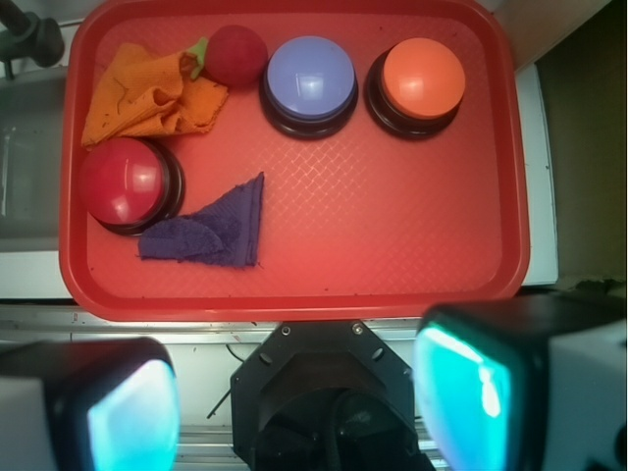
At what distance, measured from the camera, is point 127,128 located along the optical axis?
0.243 metres

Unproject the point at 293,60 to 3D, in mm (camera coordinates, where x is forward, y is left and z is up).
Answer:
(249, 3, 141)

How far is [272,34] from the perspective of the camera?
0.924ft

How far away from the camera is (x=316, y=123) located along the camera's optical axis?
0.261m

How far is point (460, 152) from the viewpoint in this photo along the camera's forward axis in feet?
0.920

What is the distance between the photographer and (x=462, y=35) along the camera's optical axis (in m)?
0.287

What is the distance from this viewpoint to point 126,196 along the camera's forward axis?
23.7 cm

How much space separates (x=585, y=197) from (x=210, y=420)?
36.6cm

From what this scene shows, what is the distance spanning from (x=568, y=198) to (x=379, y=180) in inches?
6.73

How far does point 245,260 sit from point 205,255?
0.033 metres

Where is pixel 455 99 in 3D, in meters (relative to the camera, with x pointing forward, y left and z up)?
(0.253, -0.127, 0.113)

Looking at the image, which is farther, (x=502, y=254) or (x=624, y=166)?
(x=502, y=254)

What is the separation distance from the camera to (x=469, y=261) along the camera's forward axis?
0.903 feet

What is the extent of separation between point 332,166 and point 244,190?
0.078 meters

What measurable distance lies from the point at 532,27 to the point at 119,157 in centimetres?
35.4

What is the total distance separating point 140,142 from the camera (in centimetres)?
24.4

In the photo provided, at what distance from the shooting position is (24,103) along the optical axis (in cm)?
27.3

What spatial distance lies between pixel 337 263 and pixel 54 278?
24.3cm

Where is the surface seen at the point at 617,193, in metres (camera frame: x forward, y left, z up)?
(0.222, -0.244, 0.036)
